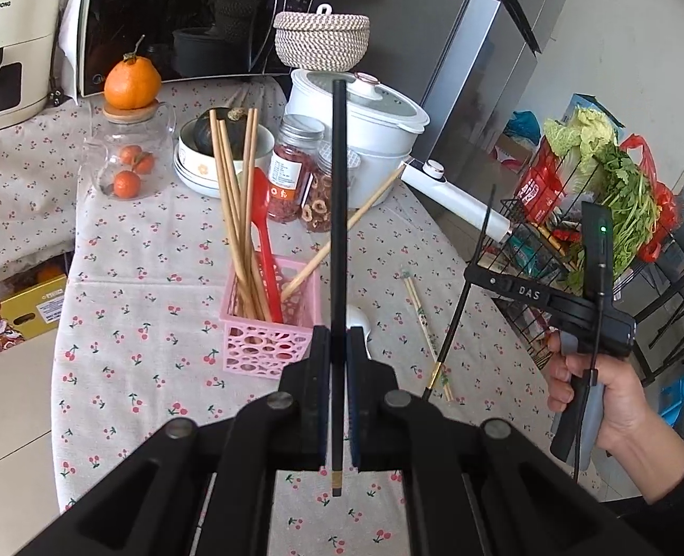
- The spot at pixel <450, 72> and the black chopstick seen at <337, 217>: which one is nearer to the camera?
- The black chopstick seen at <337, 217>, it seems.
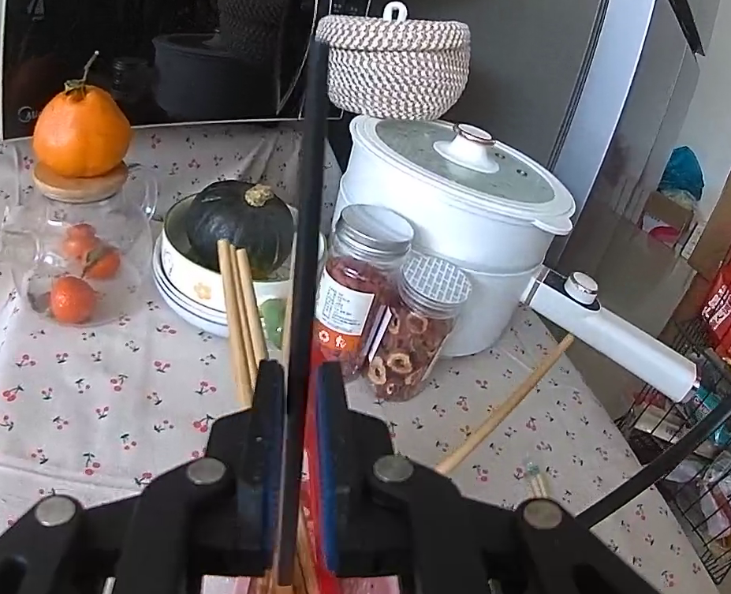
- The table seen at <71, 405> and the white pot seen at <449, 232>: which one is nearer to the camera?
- The table, it seems.
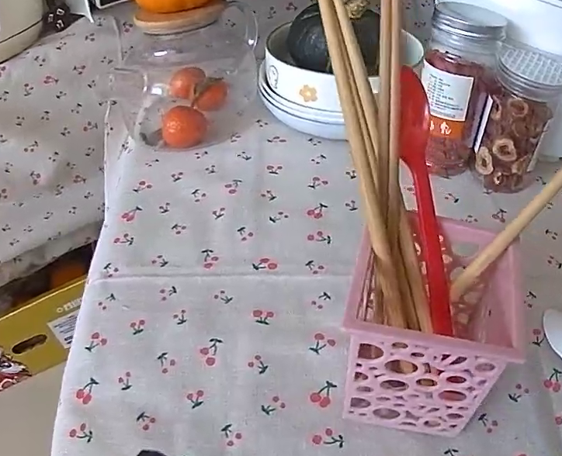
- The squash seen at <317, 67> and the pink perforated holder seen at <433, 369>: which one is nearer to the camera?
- The pink perforated holder, it seems.
